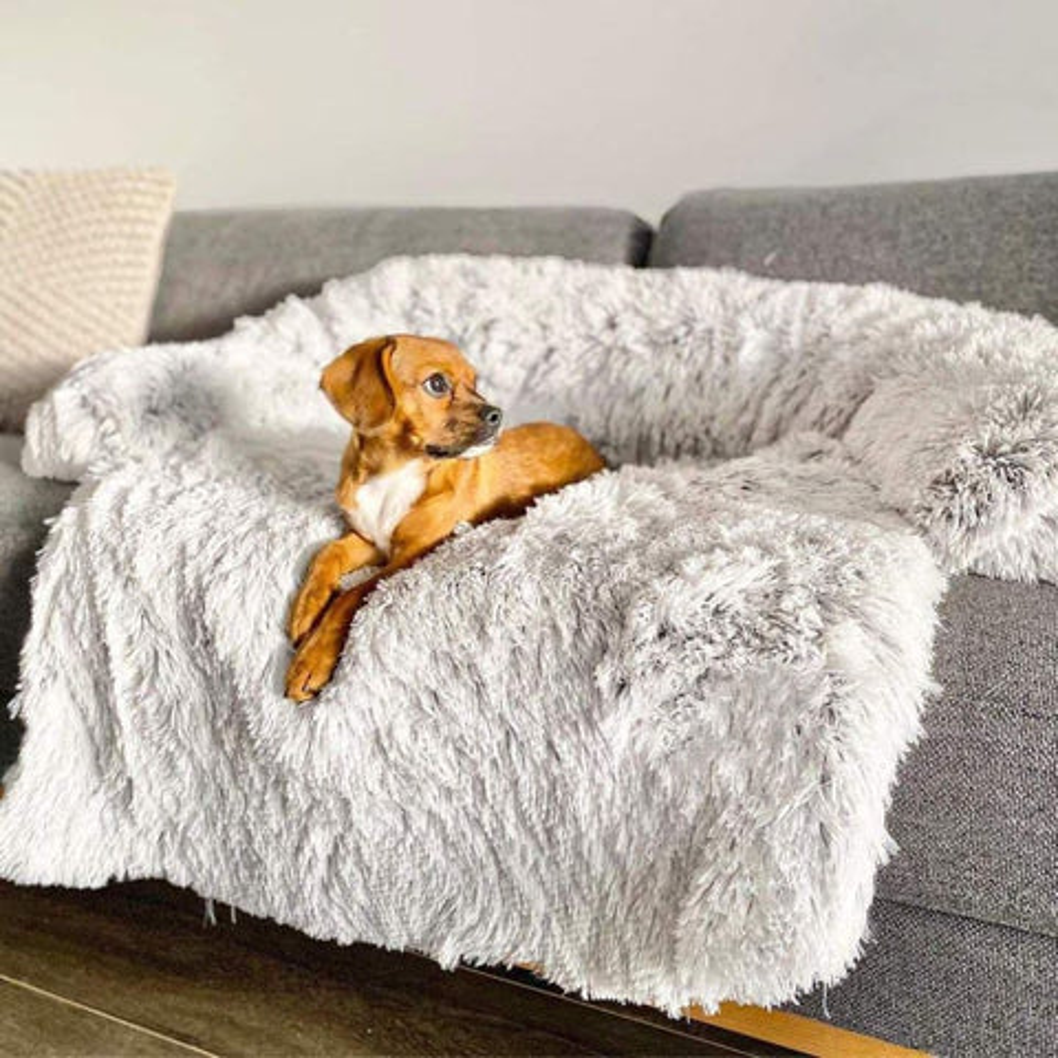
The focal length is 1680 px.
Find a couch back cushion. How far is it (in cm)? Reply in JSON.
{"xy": [344, 247], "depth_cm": 214.5}
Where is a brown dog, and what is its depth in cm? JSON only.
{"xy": [415, 481], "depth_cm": 155.4}
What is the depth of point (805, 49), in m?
2.156
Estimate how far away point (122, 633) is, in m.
1.541
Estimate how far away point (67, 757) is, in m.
1.564
